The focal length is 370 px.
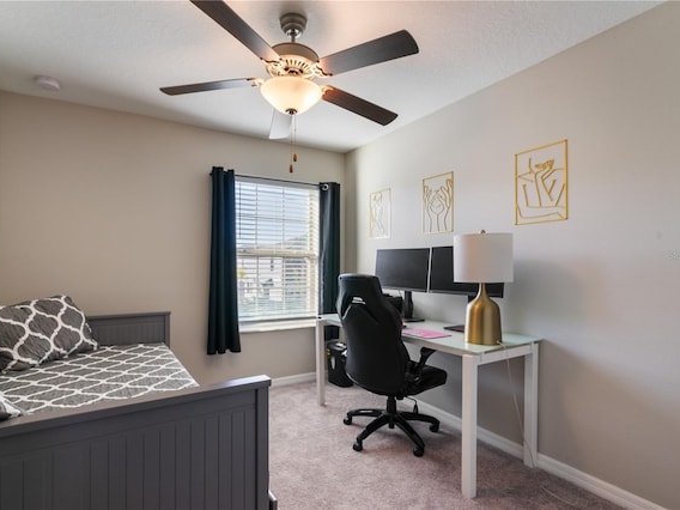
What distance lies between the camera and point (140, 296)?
295 cm

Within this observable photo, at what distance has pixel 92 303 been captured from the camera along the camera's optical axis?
2.76 meters

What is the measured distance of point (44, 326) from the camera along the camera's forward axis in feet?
7.19

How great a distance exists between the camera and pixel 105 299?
2.82m

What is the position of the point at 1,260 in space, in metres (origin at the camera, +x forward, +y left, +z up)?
(2.49, 2.37, -0.04)

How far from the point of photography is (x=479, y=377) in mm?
2597

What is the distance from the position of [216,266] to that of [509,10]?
8.82 feet

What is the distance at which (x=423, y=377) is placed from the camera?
234 cm

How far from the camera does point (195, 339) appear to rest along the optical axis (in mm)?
3185

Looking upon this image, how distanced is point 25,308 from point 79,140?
51.9 inches

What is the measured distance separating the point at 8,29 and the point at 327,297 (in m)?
3.01

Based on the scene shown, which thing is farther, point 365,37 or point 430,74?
point 430,74

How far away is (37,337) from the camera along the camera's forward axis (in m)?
2.12

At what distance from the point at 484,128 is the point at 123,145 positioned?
2.77 meters

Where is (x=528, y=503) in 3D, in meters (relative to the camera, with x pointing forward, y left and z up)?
(1.88, -0.95, -1.25)

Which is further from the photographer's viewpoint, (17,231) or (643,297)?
(17,231)

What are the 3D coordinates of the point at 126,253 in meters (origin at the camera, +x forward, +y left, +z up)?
(2.91, 1.73, 0.01)

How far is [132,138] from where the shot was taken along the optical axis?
2933 millimetres

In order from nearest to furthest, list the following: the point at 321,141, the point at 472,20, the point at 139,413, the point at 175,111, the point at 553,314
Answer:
the point at 139,413 → the point at 472,20 → the point at 553,314 → the point at 175,111 → the point at 321,141

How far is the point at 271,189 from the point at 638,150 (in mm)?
2840

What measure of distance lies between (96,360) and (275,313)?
1736 mm

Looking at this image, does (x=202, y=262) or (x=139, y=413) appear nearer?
(x=139, y=413)

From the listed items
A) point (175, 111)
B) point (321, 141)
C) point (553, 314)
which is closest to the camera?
point (553, 314)
